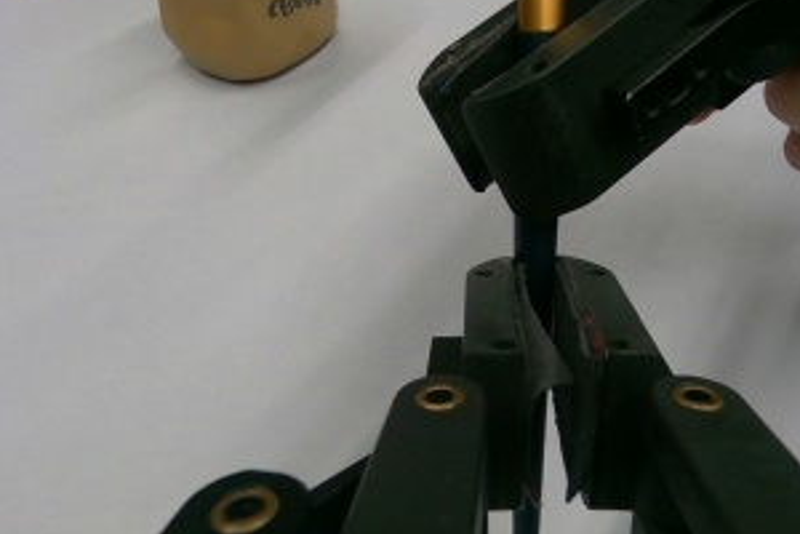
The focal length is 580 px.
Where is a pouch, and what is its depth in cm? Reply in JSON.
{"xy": [244, 14], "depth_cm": 25.6}
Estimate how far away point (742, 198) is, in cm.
24.6
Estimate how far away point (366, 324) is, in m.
0.201
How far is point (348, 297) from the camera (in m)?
0.208
